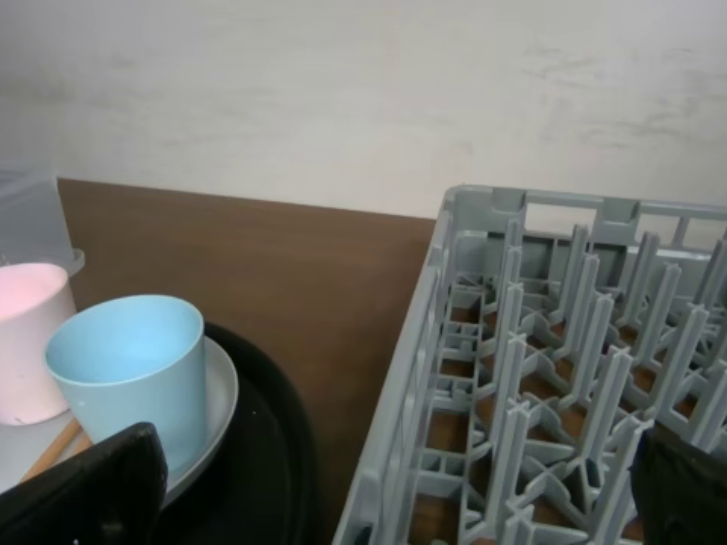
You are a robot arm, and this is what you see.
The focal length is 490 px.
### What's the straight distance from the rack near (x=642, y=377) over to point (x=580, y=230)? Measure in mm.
That's roughly 125 millimetres.

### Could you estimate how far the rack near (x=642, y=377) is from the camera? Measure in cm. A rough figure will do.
It's roughly 35 centimetres from the lens.

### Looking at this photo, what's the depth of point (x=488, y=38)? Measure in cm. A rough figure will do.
Estimated at 52 centimetres.

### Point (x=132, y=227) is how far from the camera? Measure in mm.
Roughly 616 millimetres from the viewpoint.

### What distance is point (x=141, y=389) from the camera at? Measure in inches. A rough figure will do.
The camera is 9 inches from point (x=141, y=389).

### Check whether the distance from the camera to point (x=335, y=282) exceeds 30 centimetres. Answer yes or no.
Yes

